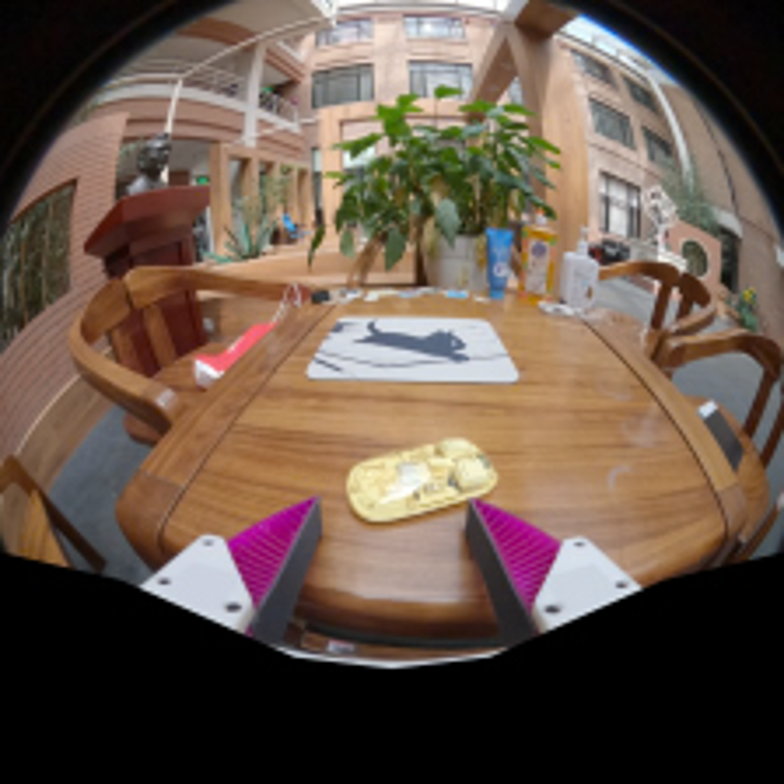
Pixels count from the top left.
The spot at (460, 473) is 16mm above the work surface.
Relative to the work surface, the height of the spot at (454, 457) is 16mm.
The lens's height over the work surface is 182mm.
